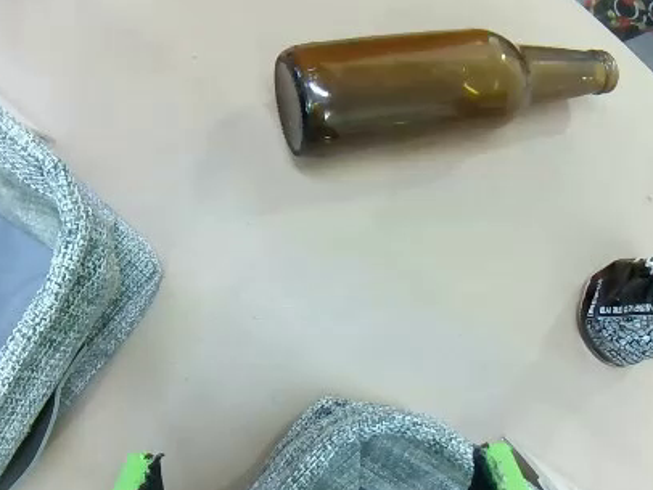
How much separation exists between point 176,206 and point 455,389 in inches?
6.39

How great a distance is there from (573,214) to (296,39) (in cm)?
18.2

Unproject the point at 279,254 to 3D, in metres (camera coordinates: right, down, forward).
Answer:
(-0.022, 0.004, 0.273)

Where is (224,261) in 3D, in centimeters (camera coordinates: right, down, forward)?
(-4.8, 0.7, 26.8)

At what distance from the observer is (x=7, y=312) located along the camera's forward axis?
0.772 ft

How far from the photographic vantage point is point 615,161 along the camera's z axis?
32.6 cm

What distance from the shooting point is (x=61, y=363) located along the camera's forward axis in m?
0.18

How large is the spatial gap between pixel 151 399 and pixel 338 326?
0.305 feet

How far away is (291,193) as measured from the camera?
282 millimetres

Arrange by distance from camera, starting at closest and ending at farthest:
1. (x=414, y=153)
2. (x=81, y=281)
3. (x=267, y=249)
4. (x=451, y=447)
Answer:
1. (x=81, y=281)
2. (x=451, y=447)
3. (x=267, y=249)
4. (x=414, y=153)

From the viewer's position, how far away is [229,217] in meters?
0.27

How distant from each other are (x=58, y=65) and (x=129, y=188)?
84mm

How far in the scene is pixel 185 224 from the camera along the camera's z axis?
269mm

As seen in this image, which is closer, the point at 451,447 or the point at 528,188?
the point at 451,447

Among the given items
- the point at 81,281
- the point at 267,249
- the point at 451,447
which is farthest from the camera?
the point at 267,249

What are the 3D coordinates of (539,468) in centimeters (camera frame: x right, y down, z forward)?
(11.1, 11.3, 26.9)

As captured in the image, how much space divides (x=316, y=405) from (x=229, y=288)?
0.221ft

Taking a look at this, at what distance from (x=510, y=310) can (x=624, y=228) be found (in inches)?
3.87

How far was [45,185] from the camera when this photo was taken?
15.6cm

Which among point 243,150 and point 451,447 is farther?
point 243,150

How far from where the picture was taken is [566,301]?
0.973 ft

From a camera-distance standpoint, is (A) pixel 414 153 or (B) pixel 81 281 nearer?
(B) pixel 81 281

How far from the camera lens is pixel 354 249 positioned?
0.28 metres
